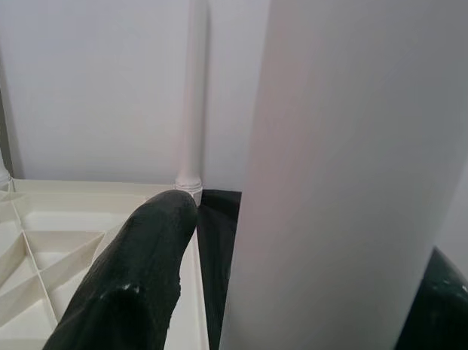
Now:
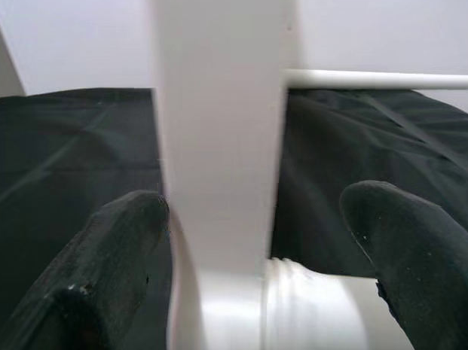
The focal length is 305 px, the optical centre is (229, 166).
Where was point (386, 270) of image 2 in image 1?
on the gripper
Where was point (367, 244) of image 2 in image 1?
on the gripper
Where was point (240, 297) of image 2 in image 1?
out of view
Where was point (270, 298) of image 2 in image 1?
out of view
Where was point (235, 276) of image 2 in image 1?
out of view
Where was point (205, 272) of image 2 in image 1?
out of view
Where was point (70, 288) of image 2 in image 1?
on the gripper
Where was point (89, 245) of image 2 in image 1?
on the gripper
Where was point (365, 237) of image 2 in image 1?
on the gripper
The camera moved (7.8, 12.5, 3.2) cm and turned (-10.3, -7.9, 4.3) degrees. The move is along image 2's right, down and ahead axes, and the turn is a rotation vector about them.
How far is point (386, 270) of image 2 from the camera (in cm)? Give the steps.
In image 1: it moves with the camera, so can't triangulate
Estimated depth ≈ 7.8 cm
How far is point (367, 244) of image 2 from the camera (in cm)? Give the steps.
In image 1: it moves with the camera, so can't triangulate
Estimated depth ≈ 9.1 cm
